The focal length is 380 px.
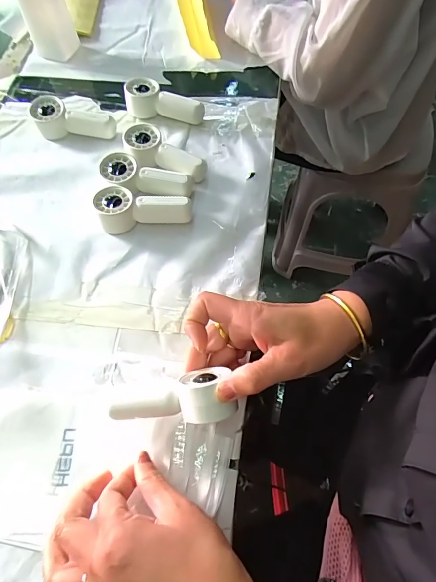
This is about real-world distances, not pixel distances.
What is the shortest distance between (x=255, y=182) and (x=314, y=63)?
0.617 ft

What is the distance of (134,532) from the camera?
0.243 metres

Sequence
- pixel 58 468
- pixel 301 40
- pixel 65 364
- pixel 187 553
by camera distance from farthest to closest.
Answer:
1. pixel 301 40
2. pixel 65 364
3. pixel 58 468
4. pixel 187 553

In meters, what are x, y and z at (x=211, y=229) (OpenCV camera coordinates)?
(-0.007, -0.072, 0.446)

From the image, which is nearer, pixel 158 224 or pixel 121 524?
pixel 121 524

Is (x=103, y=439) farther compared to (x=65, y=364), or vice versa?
(x=65, y=364)

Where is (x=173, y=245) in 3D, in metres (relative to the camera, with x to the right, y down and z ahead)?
(-0.051, -0.052, 0.442)

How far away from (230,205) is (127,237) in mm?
127

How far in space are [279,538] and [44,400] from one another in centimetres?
34.9

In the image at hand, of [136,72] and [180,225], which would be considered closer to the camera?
[180,225]

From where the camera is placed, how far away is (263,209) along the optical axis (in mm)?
458

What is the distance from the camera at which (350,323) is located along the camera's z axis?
12.36 inches

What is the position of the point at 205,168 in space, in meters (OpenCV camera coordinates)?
(-0.015, -0.151, 0.472)

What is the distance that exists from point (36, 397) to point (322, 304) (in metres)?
0.277

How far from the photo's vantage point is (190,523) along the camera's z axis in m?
0.254

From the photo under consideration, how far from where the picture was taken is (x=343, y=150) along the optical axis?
0.709 m

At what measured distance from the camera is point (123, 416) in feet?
1.056

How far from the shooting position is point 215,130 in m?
0.528

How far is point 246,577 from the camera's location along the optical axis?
0.237m

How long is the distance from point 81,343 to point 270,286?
2.977 feet

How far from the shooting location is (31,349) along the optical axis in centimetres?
38.6

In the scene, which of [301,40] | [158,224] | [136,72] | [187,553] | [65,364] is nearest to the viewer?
[187,553]

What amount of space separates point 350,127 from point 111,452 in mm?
644
